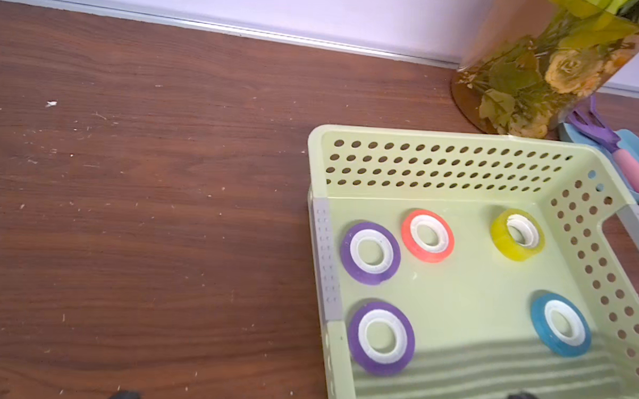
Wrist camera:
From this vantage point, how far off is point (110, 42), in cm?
40.8 cm.
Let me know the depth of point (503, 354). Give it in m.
0.308 m.
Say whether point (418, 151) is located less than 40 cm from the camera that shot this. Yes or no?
Yes.
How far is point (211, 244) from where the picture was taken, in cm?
30.7 cm.
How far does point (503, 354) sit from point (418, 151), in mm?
179 mm.
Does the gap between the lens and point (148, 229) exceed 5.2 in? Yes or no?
Yes.
